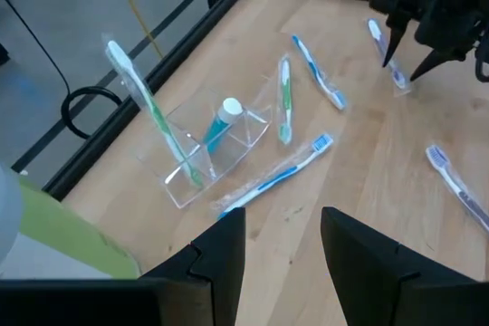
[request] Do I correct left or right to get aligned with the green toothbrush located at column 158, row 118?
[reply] left
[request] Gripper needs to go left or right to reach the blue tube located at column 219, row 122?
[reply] left
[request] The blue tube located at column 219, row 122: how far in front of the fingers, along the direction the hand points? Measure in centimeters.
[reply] 23.9 centimeters
